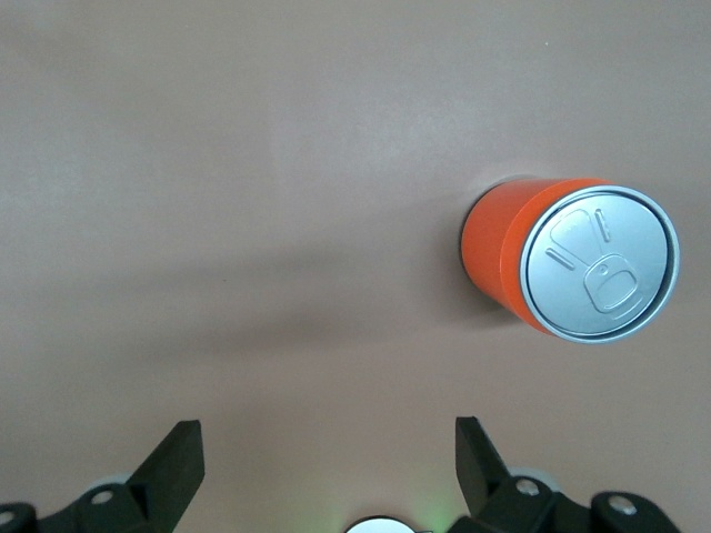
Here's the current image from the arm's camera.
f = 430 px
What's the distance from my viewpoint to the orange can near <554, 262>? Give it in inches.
17
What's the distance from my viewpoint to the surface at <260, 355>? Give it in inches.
26
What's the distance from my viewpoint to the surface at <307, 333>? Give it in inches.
26
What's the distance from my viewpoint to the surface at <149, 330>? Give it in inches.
26
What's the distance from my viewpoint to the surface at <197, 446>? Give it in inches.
6
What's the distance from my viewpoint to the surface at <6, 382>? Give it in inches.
26
